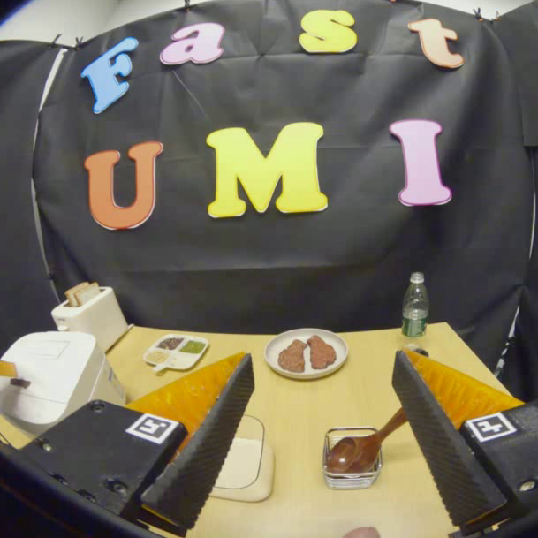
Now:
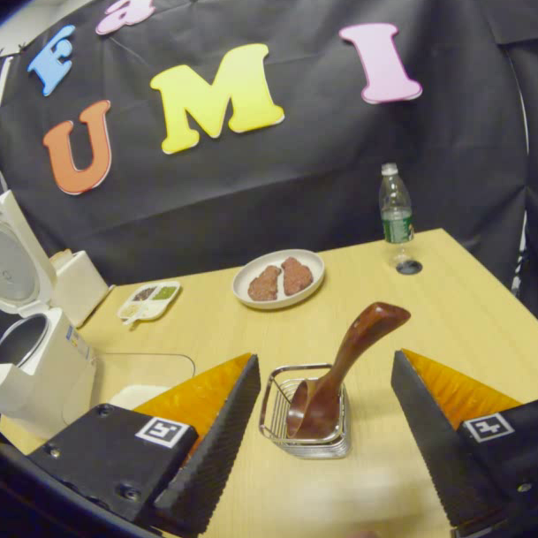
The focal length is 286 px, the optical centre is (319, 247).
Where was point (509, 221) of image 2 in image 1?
[502, 314]
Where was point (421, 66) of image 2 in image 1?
[454, 169]
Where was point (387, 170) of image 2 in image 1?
[415, 279]
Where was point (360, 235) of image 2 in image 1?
[375, 322]
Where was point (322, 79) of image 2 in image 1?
[367, 175]
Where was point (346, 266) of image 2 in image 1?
[364, 349]
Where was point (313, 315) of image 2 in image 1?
[336, 389]
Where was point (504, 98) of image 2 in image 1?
[519, 203]
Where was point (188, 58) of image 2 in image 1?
[247, 122]
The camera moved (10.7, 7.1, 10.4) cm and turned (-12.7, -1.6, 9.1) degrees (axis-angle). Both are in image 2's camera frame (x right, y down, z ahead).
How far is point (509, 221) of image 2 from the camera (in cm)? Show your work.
In image 1: (502, 314)
Lens distortion: too large to triangulate
Estimated depth ≈ 82.8 cm
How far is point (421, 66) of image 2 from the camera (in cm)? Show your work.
In image 1: (454, 169)
Lens distortion: too large to triangulate
Estimated depth ≈ 64.3 cm
